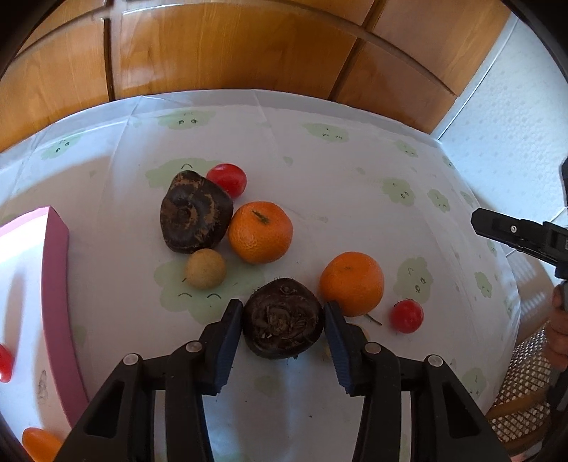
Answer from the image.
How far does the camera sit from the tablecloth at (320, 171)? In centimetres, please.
about 21.1 centimetres

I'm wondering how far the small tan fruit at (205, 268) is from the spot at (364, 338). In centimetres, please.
about 8.9 centimetres

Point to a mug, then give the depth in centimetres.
not visible

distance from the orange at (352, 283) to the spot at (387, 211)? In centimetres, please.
about 13.4 centimetres

